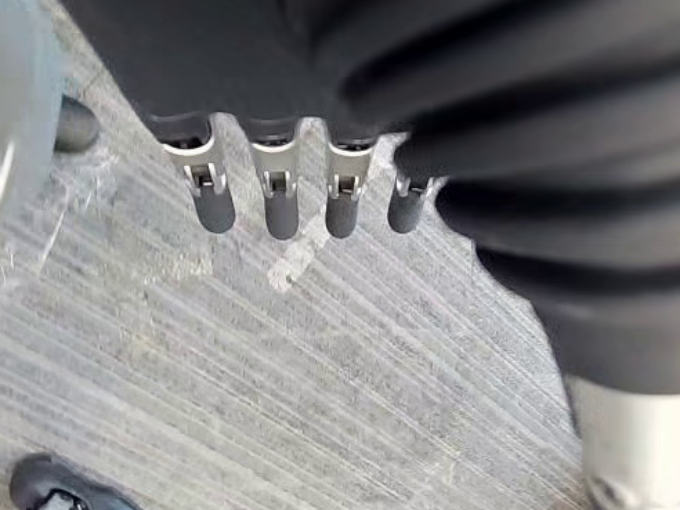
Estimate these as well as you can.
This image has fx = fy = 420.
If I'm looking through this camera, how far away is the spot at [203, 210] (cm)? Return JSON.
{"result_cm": 16.9}
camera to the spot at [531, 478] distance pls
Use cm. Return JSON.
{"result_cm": 87.9}
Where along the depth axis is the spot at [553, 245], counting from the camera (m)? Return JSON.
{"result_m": 0.066}
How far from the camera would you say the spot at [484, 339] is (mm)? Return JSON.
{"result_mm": 801}
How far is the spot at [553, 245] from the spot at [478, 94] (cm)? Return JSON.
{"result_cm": 2.7}
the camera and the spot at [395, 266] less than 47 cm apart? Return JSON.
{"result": false}
